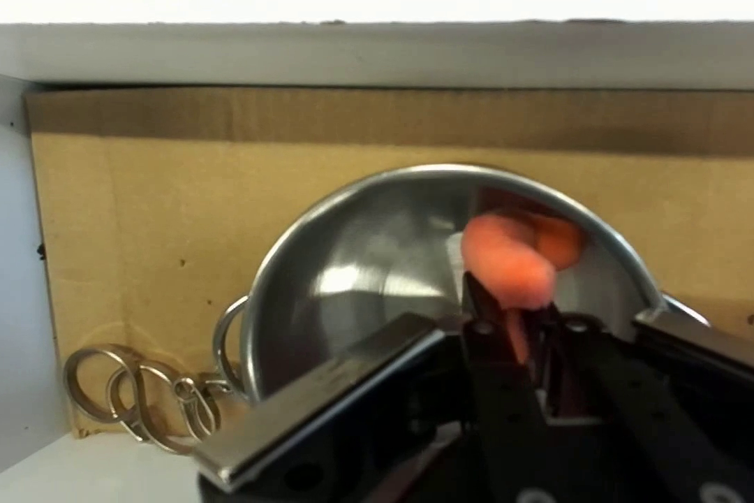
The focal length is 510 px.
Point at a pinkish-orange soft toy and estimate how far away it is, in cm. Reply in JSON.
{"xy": [500, 256], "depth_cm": 15.6}
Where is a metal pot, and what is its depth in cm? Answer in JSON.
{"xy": [382, 231], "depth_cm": 18.1}
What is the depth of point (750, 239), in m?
0.181
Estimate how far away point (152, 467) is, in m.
0.203
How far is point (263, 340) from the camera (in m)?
0.170
